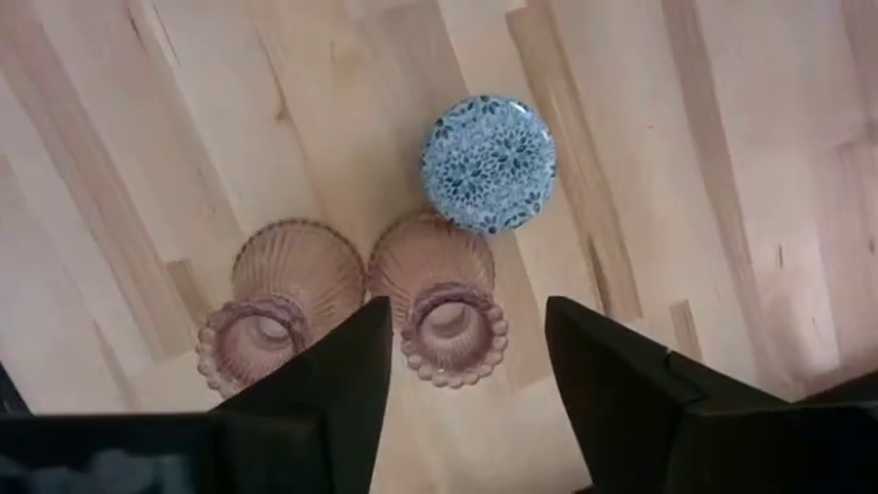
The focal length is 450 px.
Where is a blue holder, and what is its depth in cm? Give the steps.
Position in the image: (490, 163)
Edges: (489, 95), (489, 233)
Span in the image = 233 − 95 = 138 px
Real span ≈ 6.2 cm
Depth = focal length × real span ÷ span in the image = 450 × 6.2 ÷ 138 = 20.2 cm
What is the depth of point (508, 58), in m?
0.23
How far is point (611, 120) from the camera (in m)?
0.24
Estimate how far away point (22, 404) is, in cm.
23.3
